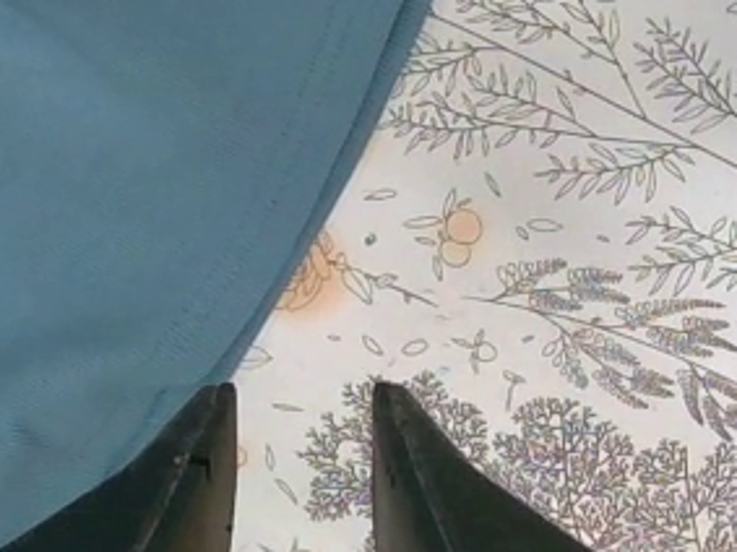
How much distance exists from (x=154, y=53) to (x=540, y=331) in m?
0.132

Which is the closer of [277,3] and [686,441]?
[277,3]

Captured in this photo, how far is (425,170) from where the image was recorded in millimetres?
282

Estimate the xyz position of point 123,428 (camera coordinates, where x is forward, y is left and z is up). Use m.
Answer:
(0.297, 0.072, -0.045)

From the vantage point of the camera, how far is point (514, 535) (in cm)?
9.1

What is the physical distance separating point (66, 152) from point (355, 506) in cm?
13.4

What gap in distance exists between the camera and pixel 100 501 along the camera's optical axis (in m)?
0.097

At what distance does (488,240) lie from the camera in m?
0.285

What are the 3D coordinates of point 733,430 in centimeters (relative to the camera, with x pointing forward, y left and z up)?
(29.4, -10.2, -4.4)

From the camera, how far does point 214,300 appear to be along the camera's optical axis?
0.289m

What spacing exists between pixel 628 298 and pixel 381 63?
0.094 meters

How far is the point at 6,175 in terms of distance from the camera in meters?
0.286

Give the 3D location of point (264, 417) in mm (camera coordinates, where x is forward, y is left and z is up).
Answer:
(303, 31, -42)

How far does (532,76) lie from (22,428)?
0.172 meters

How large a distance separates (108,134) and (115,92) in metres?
0.012

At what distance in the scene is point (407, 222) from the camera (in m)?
0.286

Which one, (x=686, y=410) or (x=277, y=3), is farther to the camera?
(x=686, y=410)

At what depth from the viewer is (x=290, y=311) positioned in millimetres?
295

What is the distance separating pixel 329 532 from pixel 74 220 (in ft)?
0.395

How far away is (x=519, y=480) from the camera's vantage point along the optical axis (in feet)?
0.992

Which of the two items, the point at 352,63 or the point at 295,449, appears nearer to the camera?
the point at 352,63
